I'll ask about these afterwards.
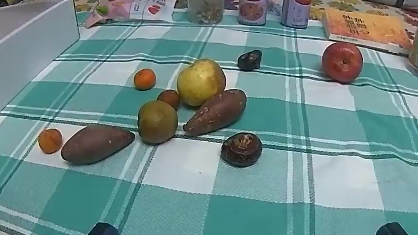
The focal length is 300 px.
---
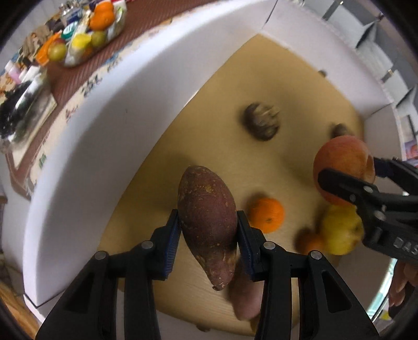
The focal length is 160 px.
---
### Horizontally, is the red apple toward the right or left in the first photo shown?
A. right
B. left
A. right

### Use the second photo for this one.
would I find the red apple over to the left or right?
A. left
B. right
B. right

